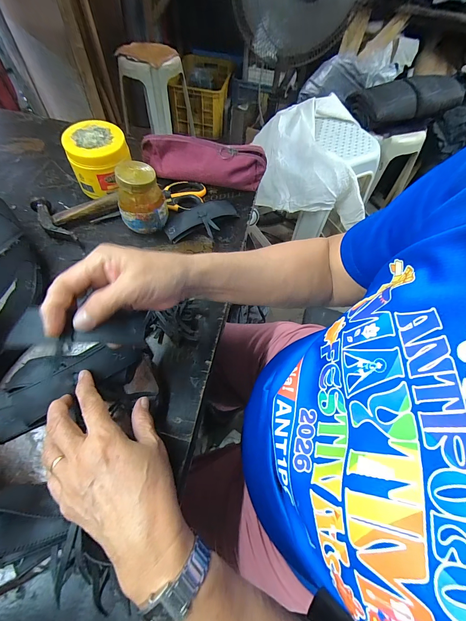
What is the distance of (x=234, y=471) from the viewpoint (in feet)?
1.505

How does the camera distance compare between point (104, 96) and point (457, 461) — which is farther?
point (104, 96)

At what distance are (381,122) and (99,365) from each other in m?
1.187

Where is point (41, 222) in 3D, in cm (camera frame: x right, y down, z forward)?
(-29.9, -13.7, 43.0)

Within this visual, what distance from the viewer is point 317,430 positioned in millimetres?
222

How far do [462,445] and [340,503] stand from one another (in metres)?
0.082

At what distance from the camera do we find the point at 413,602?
0.133 m

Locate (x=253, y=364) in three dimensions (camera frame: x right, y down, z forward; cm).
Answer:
(3.9, 10.4, 52.8)

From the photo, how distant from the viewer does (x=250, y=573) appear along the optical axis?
343 mm

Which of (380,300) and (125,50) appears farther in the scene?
(125,50)

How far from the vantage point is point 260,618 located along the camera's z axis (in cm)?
19.8

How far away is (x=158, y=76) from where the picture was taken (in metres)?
1.335

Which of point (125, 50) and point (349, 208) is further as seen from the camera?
point (125, 50)

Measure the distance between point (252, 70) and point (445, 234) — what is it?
2.121 m

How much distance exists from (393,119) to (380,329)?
1128 mm

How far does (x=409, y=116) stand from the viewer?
3.245 ft

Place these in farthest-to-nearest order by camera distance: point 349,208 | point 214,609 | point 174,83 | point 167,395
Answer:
point 174,83, point 349,208, point 167,395, point 214,609

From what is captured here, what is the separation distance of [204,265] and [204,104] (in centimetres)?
199.5

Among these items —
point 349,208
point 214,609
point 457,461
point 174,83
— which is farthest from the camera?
point 174,83

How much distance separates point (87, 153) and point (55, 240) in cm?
14.3

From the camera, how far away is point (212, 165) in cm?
48.9

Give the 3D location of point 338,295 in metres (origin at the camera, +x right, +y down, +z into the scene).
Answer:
(0.137, -0.019, 0.356)

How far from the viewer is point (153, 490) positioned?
8.26 inches
